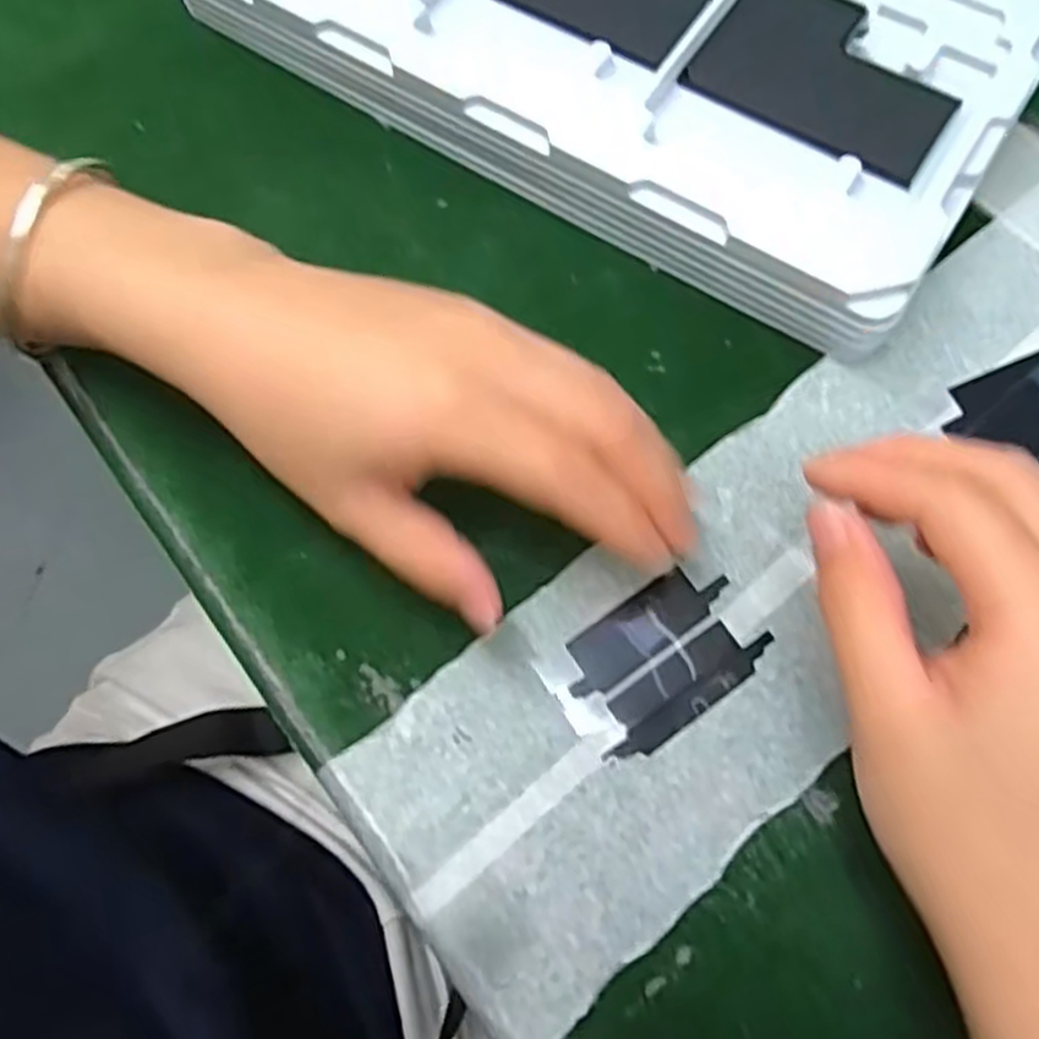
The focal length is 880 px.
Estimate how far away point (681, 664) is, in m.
0.26
